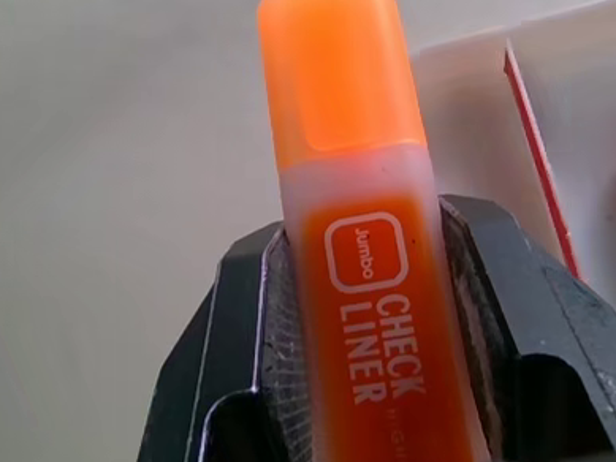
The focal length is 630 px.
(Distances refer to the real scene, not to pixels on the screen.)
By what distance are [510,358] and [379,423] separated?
2.8 centimetres

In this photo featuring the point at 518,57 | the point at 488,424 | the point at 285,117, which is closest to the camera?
the point at 488,424

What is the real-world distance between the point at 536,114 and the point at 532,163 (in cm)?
1.7

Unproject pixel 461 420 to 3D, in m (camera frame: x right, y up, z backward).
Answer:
(0.021, -0.025, -0.085)

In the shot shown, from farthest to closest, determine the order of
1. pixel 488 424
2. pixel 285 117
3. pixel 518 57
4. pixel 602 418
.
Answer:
pixel 518 57
pixel 285 117
pixel 488 424
pixel 602 418

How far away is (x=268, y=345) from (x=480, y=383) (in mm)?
27

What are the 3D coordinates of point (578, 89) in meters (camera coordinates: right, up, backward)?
(0.073, 0.038, -0.165)

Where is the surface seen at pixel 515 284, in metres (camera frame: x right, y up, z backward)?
(0.023, -0.006, -0.071)

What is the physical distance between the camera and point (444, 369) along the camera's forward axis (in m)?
0.086

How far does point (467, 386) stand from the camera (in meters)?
0.086

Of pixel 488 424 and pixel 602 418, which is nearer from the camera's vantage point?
pixel 602 418

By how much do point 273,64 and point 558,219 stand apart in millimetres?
79

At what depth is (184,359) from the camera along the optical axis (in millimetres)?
70

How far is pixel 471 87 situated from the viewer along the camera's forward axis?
0.168 m

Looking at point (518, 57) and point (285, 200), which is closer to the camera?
point (285, 200)

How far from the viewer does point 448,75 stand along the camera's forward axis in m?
0.172

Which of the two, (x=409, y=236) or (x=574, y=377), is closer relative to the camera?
(x=574, y=377)

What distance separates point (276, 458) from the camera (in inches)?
2.65

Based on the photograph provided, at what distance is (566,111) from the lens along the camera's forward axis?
0.163m

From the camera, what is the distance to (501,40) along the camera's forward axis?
17.2cm

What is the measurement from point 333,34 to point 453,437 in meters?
0.063

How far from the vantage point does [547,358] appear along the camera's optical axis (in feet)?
0.206

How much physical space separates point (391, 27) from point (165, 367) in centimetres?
6.5
